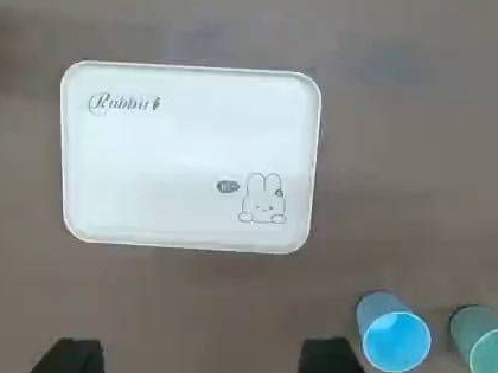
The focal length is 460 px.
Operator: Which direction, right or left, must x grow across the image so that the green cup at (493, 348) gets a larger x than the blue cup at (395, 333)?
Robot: right
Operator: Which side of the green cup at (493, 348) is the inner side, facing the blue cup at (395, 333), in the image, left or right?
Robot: left
